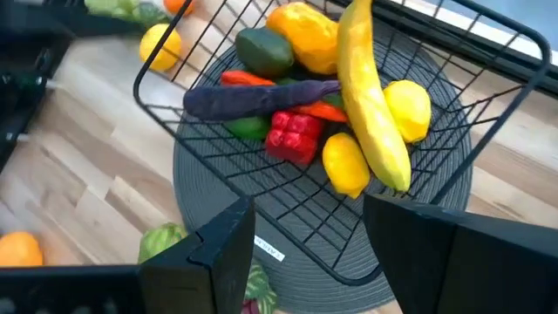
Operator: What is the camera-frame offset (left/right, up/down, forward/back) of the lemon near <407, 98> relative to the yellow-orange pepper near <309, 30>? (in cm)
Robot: right: 9.7 cm / down: 8.2 cm / back: 2.7 cm
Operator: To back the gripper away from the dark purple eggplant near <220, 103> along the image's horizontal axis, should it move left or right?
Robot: right
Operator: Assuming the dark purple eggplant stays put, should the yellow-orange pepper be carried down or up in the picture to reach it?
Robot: down
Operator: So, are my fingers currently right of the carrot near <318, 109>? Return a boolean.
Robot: false
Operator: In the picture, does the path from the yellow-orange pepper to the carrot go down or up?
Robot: down
